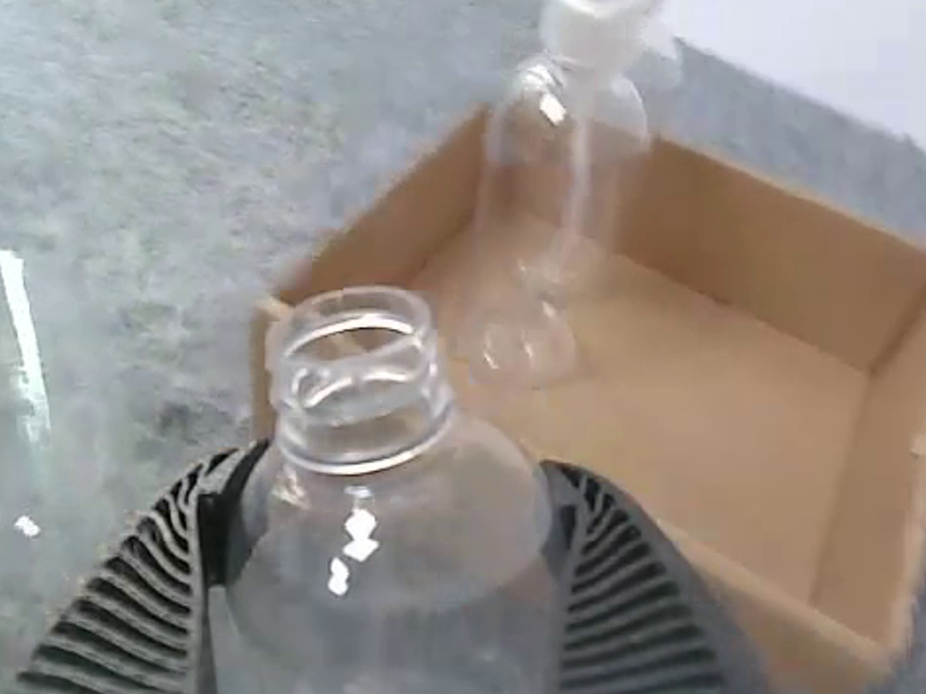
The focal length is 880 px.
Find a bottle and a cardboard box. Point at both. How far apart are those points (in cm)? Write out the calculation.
Bottle: at (565, 134), depth ≈ 23.1 cm
Cardboard box: at (756, 387), depth ≈ 30.0 cm
Offset in the image plane ≈ 10.5 cm
Depth offset = 30.0 - 23.1 = 6.9 cm
Distance = √(offset in the image plane² + depth offset²) = √(10.5² + 6.9²) = 12.6 cm
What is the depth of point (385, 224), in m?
0.279
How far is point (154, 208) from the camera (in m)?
0.326
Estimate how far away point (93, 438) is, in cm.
25.0
